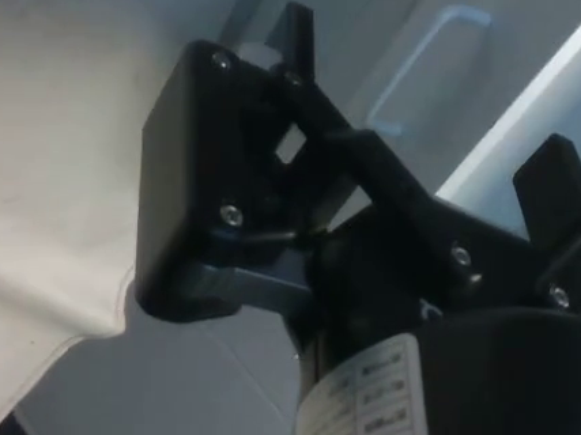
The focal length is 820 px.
Q: Quick one: depth of the spot at [127, 335]? Reply in plain English.
A: The camera is separated from the spot at [127, 335] by 164 cm.
Q: Quick one: depth of the spot at [161, 350]? Reply in plain English.
A: The camera is separated from the spot at [161, 350] by 161 cm.
Q: Quick one: depth of the spot at [101, 227]? Reply in plain English.
A: The camera is separated from the spot at [101, 227] by 77 cm.
